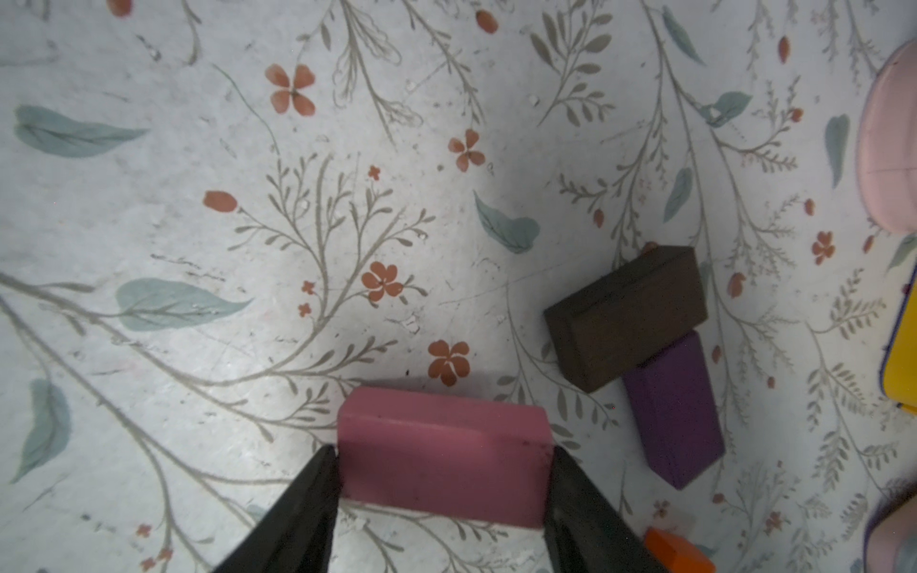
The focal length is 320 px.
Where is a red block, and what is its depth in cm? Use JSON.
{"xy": [450, 456], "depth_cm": 8.8}
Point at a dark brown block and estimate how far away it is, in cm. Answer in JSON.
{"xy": [641, 307], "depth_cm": 11.7}
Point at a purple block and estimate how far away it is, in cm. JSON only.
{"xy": [670, 392], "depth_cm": 12.7}
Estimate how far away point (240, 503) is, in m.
0.10
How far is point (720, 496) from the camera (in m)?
0.17
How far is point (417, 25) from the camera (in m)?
0.10
